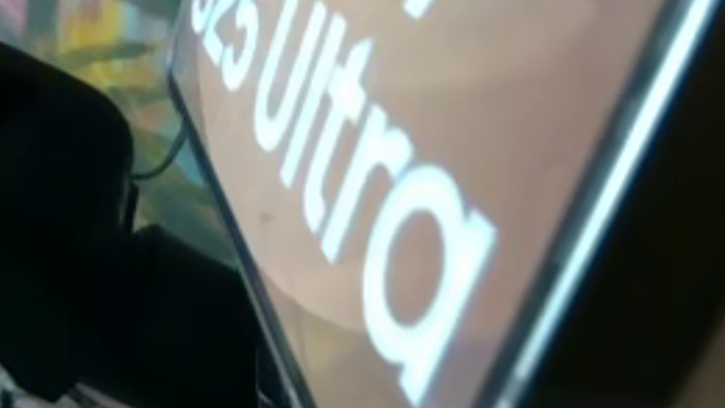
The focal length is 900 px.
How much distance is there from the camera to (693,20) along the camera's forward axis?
0.033 meters

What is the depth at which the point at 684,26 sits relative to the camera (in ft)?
0.107

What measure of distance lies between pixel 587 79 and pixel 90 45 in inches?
47.21

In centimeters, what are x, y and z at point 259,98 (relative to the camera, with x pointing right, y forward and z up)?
(-0.8, 7.1, 0.8)

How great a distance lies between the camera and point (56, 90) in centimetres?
28.5

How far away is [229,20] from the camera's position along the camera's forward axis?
3.27 inches

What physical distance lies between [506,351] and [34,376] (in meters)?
0.275

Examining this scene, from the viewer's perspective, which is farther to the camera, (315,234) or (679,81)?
(315,234)

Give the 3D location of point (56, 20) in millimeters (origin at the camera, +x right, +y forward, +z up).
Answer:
(-396, 1129, 237)

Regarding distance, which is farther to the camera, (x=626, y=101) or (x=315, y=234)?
(x=315, y=234)

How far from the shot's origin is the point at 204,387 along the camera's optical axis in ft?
1.023

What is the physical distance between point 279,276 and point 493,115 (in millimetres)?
24

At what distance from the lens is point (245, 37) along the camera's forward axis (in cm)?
7.7

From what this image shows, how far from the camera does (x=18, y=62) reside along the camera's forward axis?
282mm

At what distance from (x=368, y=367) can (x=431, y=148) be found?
11 millimetres

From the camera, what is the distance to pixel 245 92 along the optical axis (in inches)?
2.91

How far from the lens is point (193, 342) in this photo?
31.2 cm

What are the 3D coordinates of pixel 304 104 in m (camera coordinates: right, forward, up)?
(-0.004, 0.062, 0.007)

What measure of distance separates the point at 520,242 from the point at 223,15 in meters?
0.056
